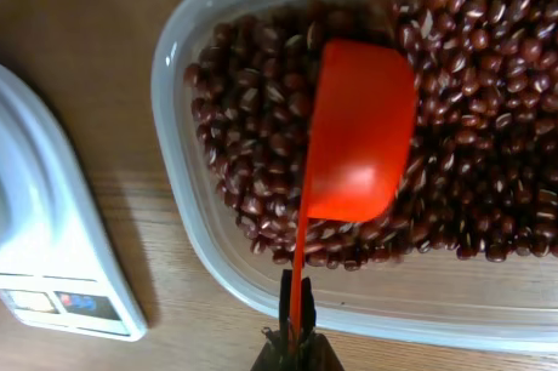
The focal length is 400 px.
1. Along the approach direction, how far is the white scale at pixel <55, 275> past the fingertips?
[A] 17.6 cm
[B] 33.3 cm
[A] 17.6 cm
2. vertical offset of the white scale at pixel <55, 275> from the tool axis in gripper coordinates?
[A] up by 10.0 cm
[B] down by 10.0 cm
[B] down by 10.0 cm
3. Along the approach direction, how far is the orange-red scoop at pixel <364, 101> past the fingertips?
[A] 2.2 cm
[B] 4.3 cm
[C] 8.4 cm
[B] 4.3 cm
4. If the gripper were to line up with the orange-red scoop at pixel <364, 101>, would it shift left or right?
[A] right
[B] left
[A] right
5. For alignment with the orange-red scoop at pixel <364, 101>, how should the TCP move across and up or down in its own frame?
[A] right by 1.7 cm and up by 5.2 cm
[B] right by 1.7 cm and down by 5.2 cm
[A] right by 1.7 cm and up by 5.2 cm
